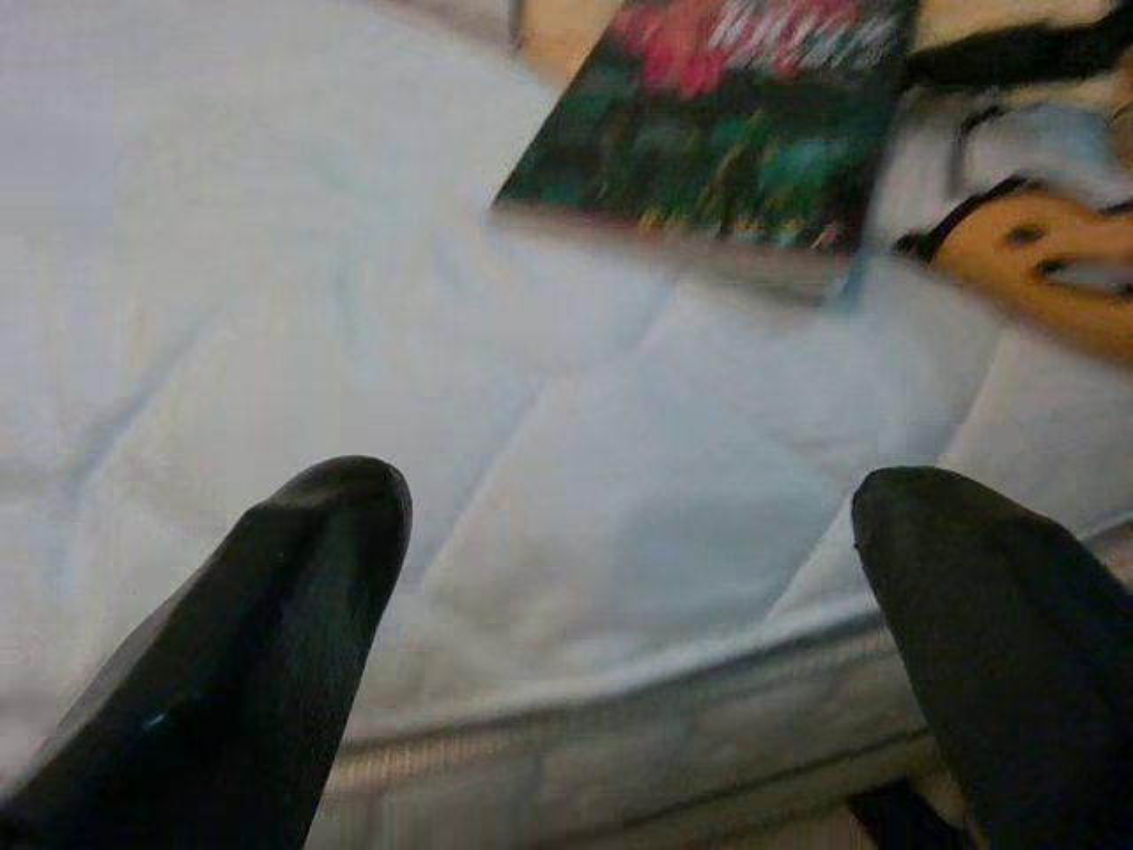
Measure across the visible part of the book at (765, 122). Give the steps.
Actual size ≈ 13.3 cm
Edge pixels: (578, 74), (881, 153)
Size in the image = √((881 − 578)² + (153 − 74)²) = 313 px
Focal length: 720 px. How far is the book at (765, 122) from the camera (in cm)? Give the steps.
Distance = focal length × actual size / size in the image = 720 × 13.3 / 313 = 30.6 cm
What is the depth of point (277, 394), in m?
0.241
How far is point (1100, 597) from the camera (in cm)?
6.5
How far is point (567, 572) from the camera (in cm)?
22.7
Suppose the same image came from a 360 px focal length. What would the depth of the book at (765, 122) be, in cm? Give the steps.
Distance = focal length × actual size / size in the image = 360 × 13.3 / 313 = 15.3 cm
